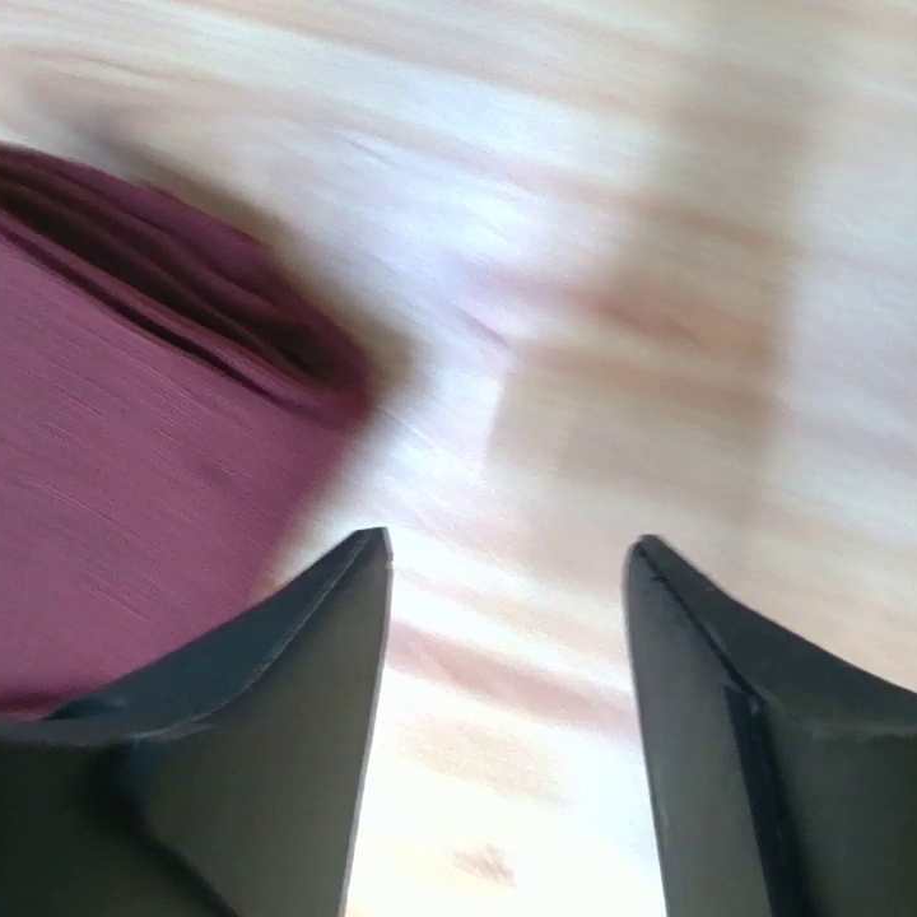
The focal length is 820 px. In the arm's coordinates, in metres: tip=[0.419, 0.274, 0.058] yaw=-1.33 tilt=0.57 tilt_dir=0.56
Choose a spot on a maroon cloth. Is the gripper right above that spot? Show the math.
Maroon cloth: pixel (145, 386)
Where the gripper would land: (539, 475)
Error right in the image ≈ -0.072 m
Error up in the image ≈ 0.027 m
Image right, in the arm's axes = (cos(yaw), sin(yaw)) = (cos(-1.33), sin(-1.33)) = (0.238, -0.971)
Image up, in the arm's axes = (-sin(yaw), cos(yaw)) = (0.971, 0.238)
Move = error right * image right + error up * image up = -0.072 * (0.238, -0.971) + 0.027 * (0.971, 0.238) = (0.009, 0.076) m
Goal = tip + move = (0.419, 0.274) + (0.009, 0.076) = (0.428, 0.350) m
Length of the move = sqrt(0.009^2 + 0.076^2) = 0.077 m
Lined up (within 0.02 m)? 0.077 >= 0.02, so no
